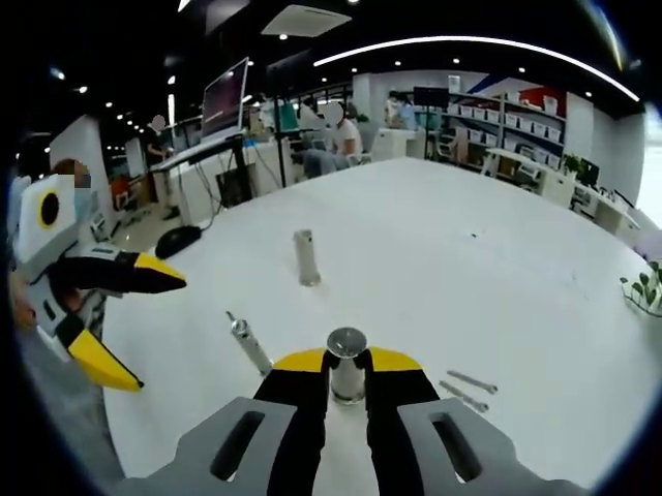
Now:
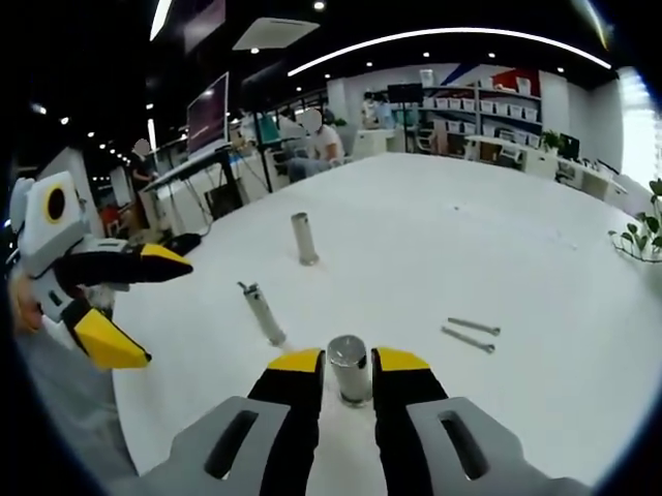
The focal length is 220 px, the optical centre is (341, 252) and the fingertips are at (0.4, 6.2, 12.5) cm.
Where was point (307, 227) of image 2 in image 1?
[311, 246]
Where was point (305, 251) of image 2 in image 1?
[307, 270]
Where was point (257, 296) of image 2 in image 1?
[245, 335]
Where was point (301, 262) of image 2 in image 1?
[301, 282]
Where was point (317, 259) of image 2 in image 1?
[318, 280]
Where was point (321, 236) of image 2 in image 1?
[325, 250]
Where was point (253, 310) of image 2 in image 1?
[242, 346]
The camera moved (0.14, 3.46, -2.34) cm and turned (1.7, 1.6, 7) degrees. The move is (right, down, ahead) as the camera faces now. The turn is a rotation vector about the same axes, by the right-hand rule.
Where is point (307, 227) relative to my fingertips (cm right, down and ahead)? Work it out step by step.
Same point in image 1: (311, 246)
Lens distortion: small
With the camera's turn undone = (311, 246) rotated by (-1.7, -1.6, -7) degrees = (305, 257)
Parallax in y = 257 - 227 = 30 px
Pixels from centre = 257 - 252 = 5 px
Depth = (focal length · move down - pixels from centre · move ahead) / parallax = (220 · 3.46 - 5 · (-2.34)) / 30 = (761.2 - (-11.7)) / 30 = 772.9 / 30 = 25.8 cm
Right of the camera = (x - centre x) · depth / focal length = (307 - 341) · 25.8 / 220 = -4.0 cm
Down from the camera = (y - centre y) · depth / focal length = (227 - 252) · 25.8 / 220 = -2.9 cm
From the fingertips = (right, down, depth) - fingertips = (-4.0, -2.9, 25.8) - (0.4, 6.2, 12.5) = (-4.4, -9.1, 13.3) cm
If I closed now, would that point be between the fingertips? no
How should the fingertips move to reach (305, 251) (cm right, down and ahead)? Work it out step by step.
Same point in image 1: (307, 270)
Lens distortion: small
With the camera's turn undone = (307, 270) rotated by (-1.7, -1.6, -7) degrees = (303, 281)
Parallax in y = 281 - 251 = 30 px
Pixels from centre = 281 - 252 = 29 px
Depth = (focal length · move down - pixels from centre · move ahead) / parallax = (220 · 3.46 - 29 · (-2.34)) / 30 = (761.2 - (-67.86)) / 30 = 829.06 / 30 = 27.6 cm
Right of the camera = (x - centre x) · depth / focal length = (305 - 341) · 27.6 / 220 = -4.5 cm
Down from the camera = (y - centre y) · depth / focal length = (251 - 252) · 27.6 / 220 = -0.1 cm
From the fingertips = (right, down, depth) - fingertips = (-4.5, -0.1, 27.6) - (0.4, 6.2, 12.5) = (-4.9, -6.3, 15.1) cm
If I closed now, would that point be between the fingertips? no
